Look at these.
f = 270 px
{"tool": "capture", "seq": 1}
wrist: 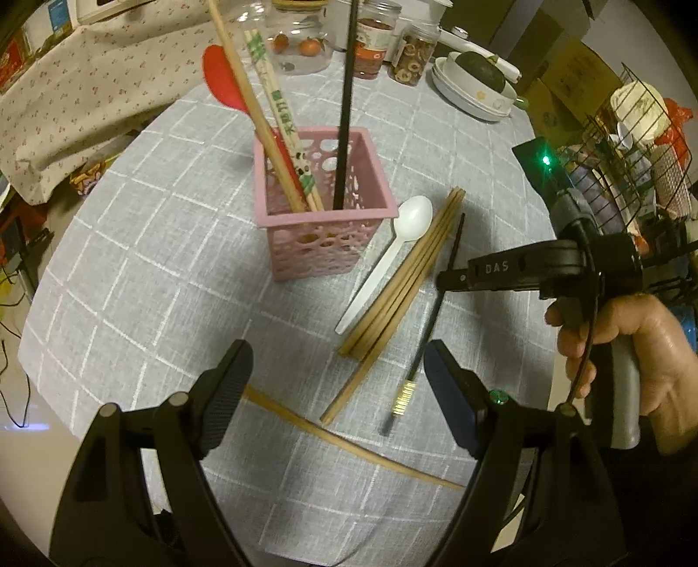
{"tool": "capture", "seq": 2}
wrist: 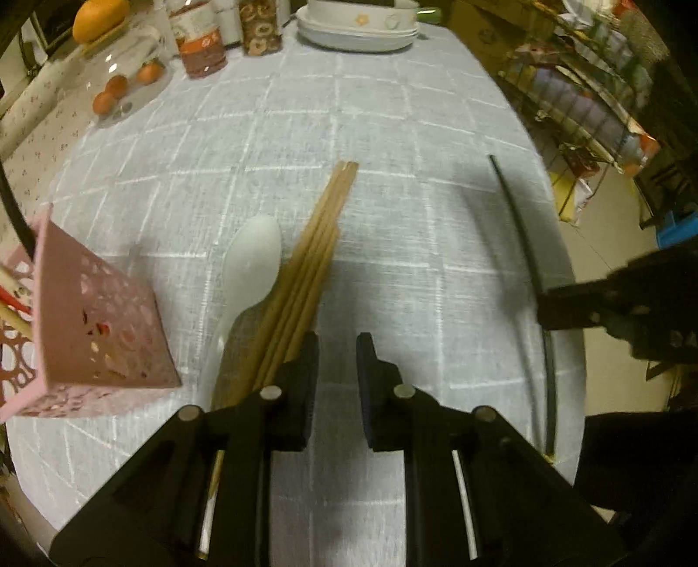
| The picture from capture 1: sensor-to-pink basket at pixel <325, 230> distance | 15 cm |
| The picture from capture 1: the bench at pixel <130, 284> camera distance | 19 cm |
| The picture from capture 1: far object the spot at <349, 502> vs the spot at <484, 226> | the spot at <484, 226> |
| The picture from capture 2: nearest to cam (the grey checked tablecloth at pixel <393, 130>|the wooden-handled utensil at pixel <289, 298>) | the wooden-handled utensil |
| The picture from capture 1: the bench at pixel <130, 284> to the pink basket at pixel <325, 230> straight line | 19 cm |
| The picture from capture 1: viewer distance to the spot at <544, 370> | 24 cm |
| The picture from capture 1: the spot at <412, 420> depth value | 20 cm |
